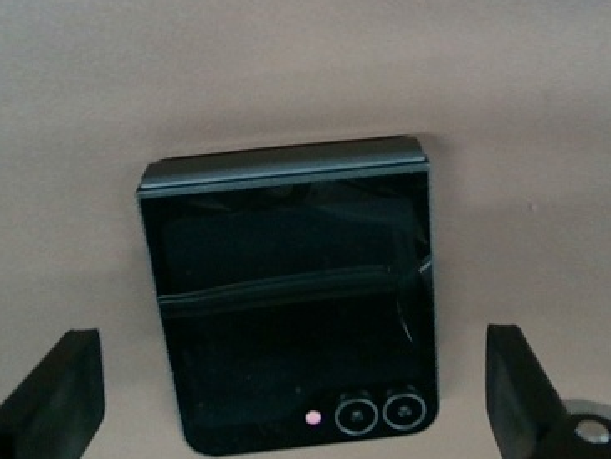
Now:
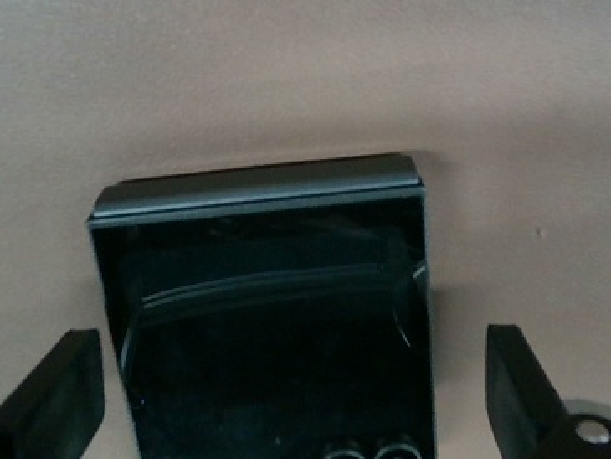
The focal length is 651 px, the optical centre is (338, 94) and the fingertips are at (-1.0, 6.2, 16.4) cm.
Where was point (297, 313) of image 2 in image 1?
[317, 276]
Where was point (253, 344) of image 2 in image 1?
[279, 302]
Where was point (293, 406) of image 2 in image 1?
[313, 358]
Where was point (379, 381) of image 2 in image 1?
[388, 336]
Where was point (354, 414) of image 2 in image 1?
[366, 366]
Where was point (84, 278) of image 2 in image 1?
[131, 244]
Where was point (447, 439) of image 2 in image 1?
[448, 394]
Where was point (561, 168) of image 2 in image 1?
[550, 149]
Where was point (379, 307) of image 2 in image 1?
[389, 272]
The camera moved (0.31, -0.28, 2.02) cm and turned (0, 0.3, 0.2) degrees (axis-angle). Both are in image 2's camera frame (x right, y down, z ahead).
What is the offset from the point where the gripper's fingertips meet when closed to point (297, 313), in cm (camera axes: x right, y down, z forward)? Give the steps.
Match in image 1: (317, 276)
Lens distortion: small
Corrected for the turn = (317, 276) rotated by (0, -0.3, -0.2) degrees = (314, 276)
Parallax in y = 276 − 313 = -37 px
Pixels from centre = 276 − 94 = 182 px
Depth = (focal length × move down − pixels from centre × move ahead) / parallax = (651 × (-0.28) − 182 × 2.02) / (-37) = (-182.28 − 367.64) / (-37) = -549.92 / (-37) = 14.9 cm
Right of the camera = (x − centre x) × depth / focal length = (297 − 338) × 14.9 / 651 = -0.9 cm
Down from the camera = (y − centre y) × depth / focal length = (313 − 94) × 14.9 / 651 = 5.0 cm
From the fingertips = (right, down, depth) − fingertips = (-0.9, 5.0, 14.9) − (-1.0, 6.2, 16.4) = (0.1, -1.2, -1.5) cm
Between the fingers? maybe
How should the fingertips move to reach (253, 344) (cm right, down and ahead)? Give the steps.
Match in image 1: (279, 302)
Lens distortion: small
Corrected for the turn = (279, 302) rotated by (0, -0.3, -0.2) degrees = (276, 302)
Parallax in y = 302 − 344 = -42 px
Pixels from centre = 302 − 94 = 208 px
Depth = (focal length × move down − pixels from centre × move ahead) / parallax = (651 × (-0.28) − 208 × 2.02) / (-42) = (-182.28 − 420.16) / (-42) = -602.44 / (-42) = 14.3 cm
Right of the camera = (x − centre x) × depth / focal length = (253 − 338) × 14.3 / 651 = -1.9 cm
Down from the camera = (y − centre y) × depth / focal length = (344 − 94) × 14.3 / 651 = 5.5 cm
From the fingertips = (right, down, depth) − fingertips = (-1.9, 5.5, 14.3) − (-1.0, 6.2, 16.4) = (-0.9, -0.7, -2.1) cm
Between the fingers? yes
